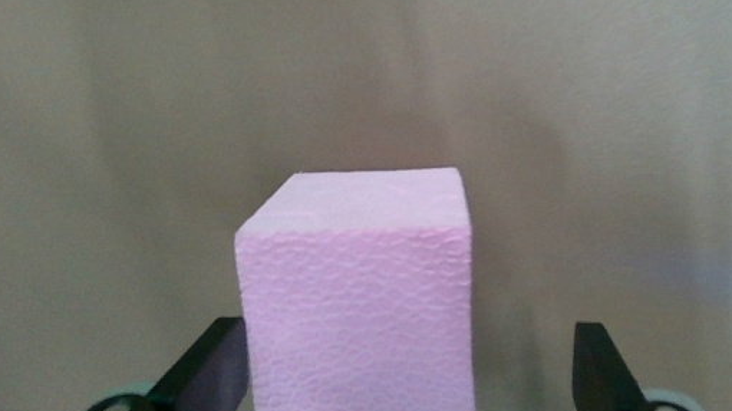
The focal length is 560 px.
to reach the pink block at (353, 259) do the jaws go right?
No.
